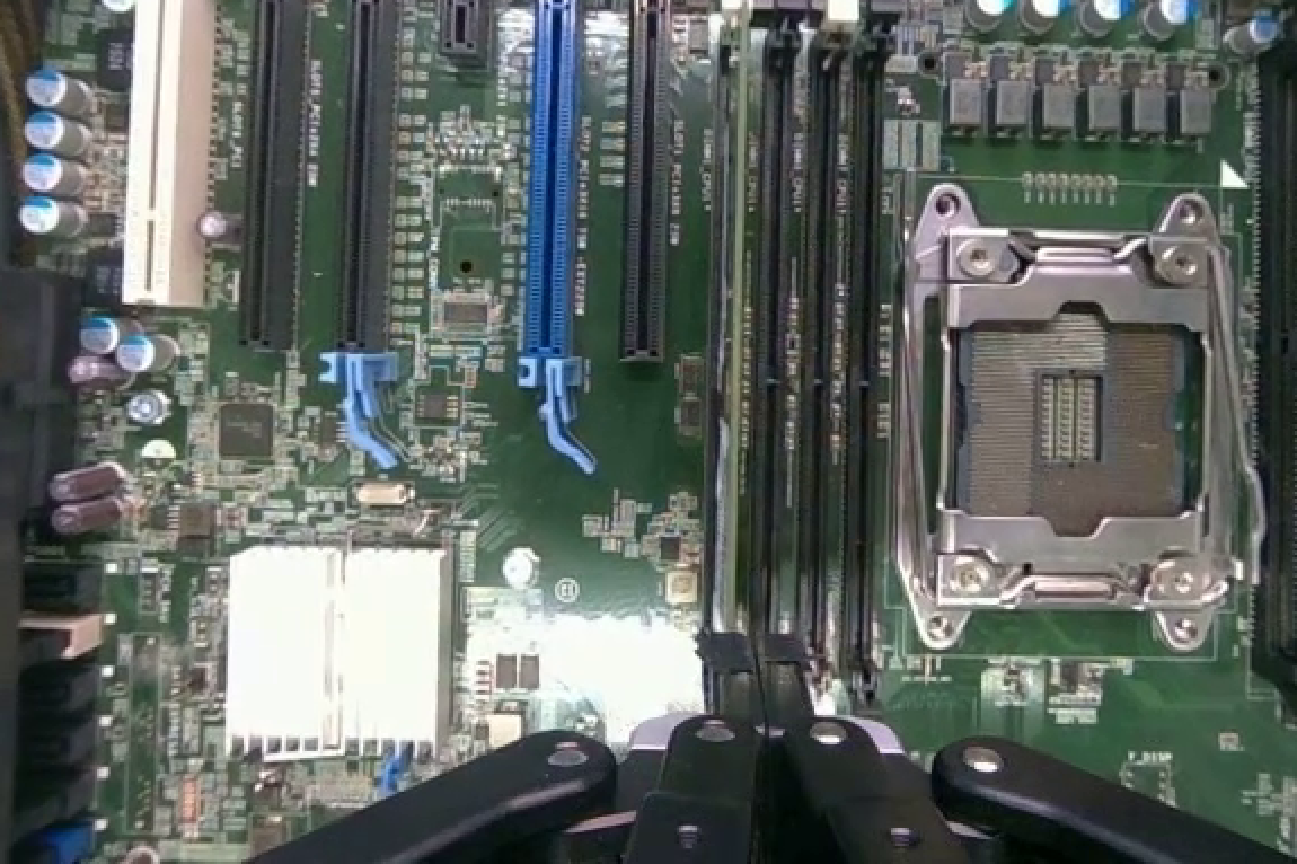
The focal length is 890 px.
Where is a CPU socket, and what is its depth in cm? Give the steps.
Location: (1068, 404)
Edges: (1076, 607), (1080, 232)
Apparent span = √((1080 − 1076)² + (607 − 232)²) = 375 px
Physical span ≈ 8.3 cm
Depth = focal length × physical span ÷ apparent span = 890 × 8.3 ÷ 375 = 19.7 cm
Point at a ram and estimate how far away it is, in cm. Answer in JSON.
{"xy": [729, 323], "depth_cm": 19.7}
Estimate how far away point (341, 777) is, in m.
0.194
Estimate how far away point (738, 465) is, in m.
0.196
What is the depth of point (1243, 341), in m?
0.202
